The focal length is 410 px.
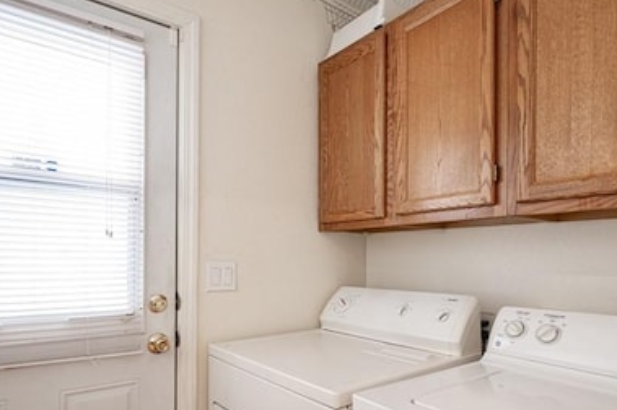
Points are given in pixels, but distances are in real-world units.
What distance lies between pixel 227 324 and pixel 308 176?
0.78 meters

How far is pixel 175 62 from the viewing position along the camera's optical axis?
175cm

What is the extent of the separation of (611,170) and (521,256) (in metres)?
0.59

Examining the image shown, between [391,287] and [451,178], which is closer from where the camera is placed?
[451,178]

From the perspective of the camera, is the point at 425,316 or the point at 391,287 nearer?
the point at 425,316

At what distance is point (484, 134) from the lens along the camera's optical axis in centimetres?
130

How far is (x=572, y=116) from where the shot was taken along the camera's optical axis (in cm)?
110

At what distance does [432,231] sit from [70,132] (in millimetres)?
1460

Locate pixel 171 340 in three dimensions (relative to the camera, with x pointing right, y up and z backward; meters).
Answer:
(-0.52, -0.54, -1.60)

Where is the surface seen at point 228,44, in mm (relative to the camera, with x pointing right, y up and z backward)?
(-316, 649, -1876)

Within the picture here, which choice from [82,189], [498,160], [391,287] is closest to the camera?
[498,160]

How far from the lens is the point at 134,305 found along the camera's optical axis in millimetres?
1546

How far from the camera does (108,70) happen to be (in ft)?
5.30

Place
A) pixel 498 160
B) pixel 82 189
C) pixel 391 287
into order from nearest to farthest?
pixel 498 160 → pixel 82 189 → pixel 391 287

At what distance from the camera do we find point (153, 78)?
5.56 ft

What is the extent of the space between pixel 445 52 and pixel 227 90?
0.89 meters

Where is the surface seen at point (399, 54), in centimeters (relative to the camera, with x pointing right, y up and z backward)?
(36, 56, -165)

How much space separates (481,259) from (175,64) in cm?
145

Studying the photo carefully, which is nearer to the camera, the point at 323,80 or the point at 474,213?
the point at 474,213

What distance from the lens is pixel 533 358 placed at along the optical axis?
1.14m

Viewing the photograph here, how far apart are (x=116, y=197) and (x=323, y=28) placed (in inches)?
50.6

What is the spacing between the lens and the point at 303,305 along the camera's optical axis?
1.93m

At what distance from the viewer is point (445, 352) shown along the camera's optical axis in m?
1.34
